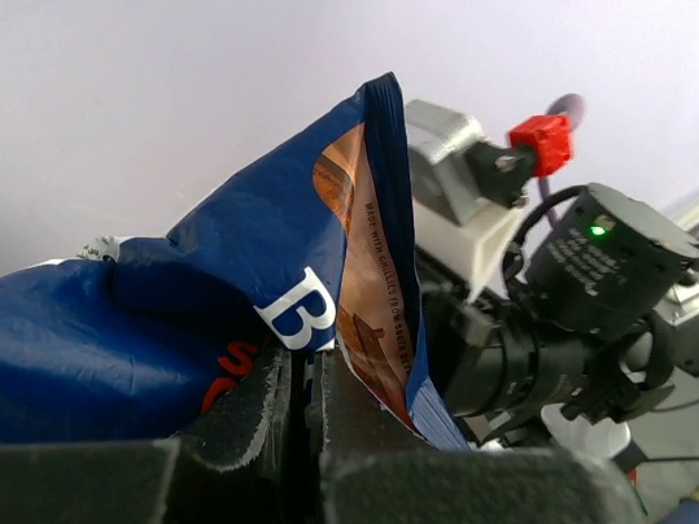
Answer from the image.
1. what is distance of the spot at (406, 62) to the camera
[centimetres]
53.9
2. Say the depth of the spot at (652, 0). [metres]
0.575
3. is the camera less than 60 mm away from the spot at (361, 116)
no
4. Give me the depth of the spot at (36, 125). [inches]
18.5
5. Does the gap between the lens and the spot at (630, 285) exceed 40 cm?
no
